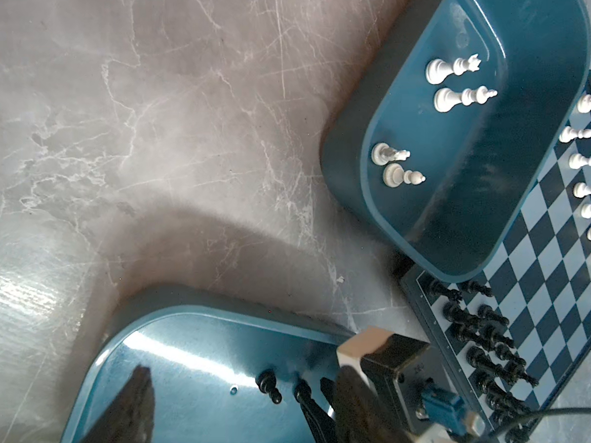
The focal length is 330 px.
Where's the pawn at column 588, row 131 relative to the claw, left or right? Right
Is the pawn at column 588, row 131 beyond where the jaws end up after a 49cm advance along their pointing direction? No
